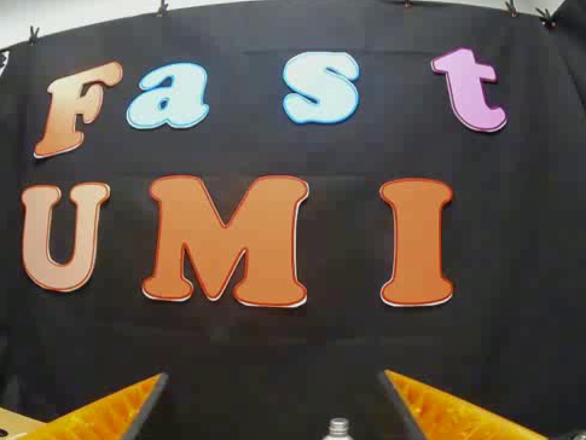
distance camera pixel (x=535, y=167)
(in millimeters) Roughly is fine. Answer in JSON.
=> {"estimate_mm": 862}
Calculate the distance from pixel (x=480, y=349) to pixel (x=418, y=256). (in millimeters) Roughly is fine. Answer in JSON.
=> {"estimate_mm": 282}
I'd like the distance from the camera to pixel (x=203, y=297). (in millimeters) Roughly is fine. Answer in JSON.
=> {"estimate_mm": 831}
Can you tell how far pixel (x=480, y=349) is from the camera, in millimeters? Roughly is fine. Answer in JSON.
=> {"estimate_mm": 762}
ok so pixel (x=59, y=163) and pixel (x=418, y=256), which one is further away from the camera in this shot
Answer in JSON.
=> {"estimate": "pixel (x=59, y=163)"}
